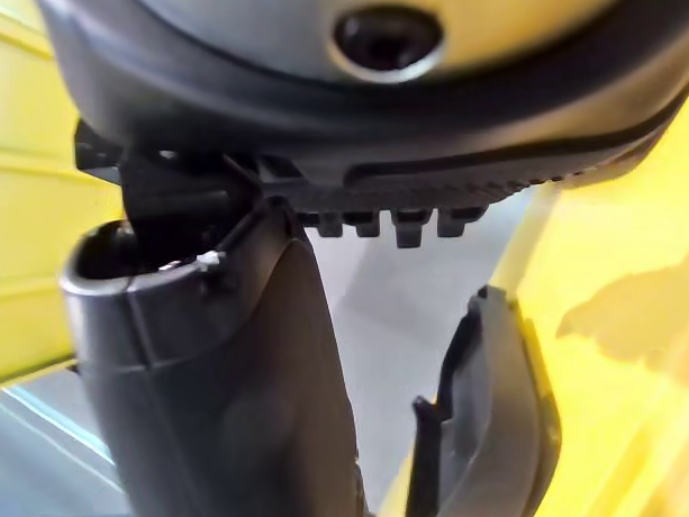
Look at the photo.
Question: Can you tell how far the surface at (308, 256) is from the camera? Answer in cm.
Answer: Looking through the camera, the surface at (308, 256) is about 7.3 cm away.

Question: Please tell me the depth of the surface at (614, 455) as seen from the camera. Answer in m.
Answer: The surface at (614, 455) lies at roughly 0.125 m from the camera.

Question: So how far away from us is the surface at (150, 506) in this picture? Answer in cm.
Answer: From where the picture was taken, the surface at (150, 506) is about 5.6 cm away.

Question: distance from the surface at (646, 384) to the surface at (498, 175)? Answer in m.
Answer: The real-world distance between the surface at (646, 384) and the surface at (498, 175) is approximately 0.120 m.

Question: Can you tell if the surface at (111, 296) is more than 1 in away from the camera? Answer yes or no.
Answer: yes

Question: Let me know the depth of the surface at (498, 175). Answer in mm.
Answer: In this image, the depth of the surface at (498, 175) is roughly 71 mm.

